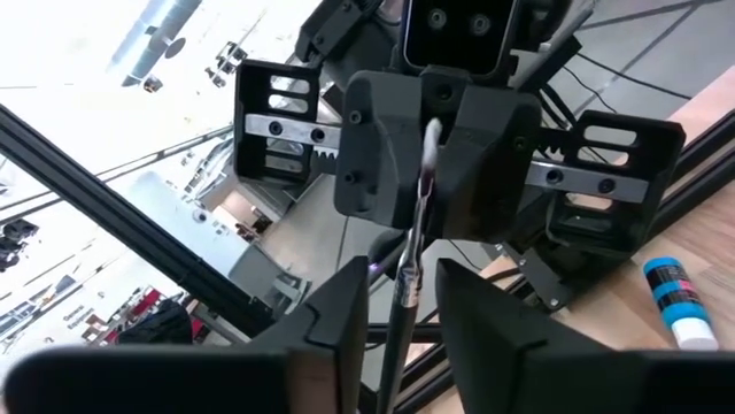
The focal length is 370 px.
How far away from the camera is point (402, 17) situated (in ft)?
0.55

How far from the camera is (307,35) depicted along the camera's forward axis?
0.770 feet

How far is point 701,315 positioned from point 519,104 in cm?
34.3

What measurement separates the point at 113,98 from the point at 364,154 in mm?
4055

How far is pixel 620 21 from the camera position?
123.33 inches

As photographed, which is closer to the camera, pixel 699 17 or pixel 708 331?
pixel 708 331

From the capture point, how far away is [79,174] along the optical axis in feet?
1.47

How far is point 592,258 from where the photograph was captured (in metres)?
0.47

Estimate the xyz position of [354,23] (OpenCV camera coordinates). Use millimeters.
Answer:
(-8, -114, 228)

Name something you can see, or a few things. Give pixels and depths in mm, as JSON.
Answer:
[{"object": "thin dark paintbrush", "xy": [416, 247], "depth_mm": 98}]

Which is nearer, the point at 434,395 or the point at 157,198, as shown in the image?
the point at 434,395

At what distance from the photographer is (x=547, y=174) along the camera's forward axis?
0.16 meters

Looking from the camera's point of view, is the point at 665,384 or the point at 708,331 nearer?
the point at 665,384

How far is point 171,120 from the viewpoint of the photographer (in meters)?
3.98

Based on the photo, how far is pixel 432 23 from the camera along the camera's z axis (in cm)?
16.4

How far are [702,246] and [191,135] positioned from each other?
4.60m

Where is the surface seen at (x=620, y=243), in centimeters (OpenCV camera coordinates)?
(10.7, 1.4, 15.7)

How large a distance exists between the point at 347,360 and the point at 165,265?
18.88 inches
